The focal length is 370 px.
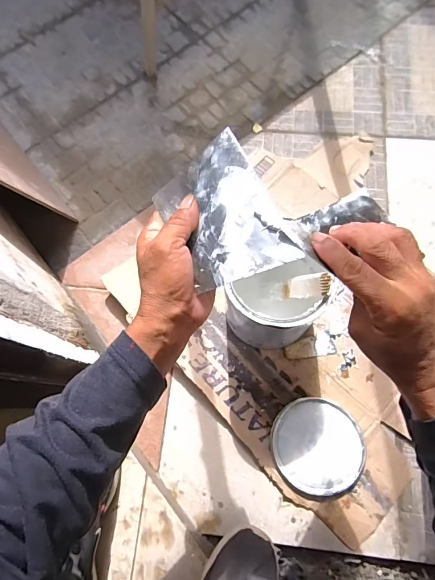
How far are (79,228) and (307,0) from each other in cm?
87.0

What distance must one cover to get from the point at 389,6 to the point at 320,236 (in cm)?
103.2

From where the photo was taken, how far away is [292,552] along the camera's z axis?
0.624m

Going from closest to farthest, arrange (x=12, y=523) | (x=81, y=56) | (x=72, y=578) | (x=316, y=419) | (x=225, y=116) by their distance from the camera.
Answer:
(x=12, y=523) < (x=72, y=578) < (x=316, y=419) < (x=225, y=116) < (x=81, y=56)

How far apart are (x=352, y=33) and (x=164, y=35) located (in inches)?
19.37

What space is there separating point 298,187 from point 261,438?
512 mm

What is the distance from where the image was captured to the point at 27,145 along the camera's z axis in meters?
0.885

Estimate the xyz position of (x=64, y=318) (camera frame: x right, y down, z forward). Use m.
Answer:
(-0.245, 0.046, 0.591)

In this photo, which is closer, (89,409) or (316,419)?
(89,409)

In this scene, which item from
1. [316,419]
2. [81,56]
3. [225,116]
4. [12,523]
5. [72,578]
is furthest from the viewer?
[81,56]

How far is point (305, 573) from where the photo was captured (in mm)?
619

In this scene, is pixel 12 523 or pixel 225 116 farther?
pixel 225 116

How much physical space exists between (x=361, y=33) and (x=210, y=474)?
109.4 cm

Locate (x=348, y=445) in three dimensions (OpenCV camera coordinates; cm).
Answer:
(22.3, 26.5, 63.0)

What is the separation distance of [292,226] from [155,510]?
20.76 inches

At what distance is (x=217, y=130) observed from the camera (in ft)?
2.870

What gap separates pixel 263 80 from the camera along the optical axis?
2.989 feet

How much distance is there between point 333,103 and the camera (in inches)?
34.42

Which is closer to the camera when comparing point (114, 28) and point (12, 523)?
point (12, 523)

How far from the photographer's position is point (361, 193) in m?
0.391

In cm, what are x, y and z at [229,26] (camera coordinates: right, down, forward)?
(3.1, -70.0, 98.0)

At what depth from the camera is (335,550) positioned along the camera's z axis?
60.8 centimetres

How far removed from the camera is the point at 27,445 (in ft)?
0.919
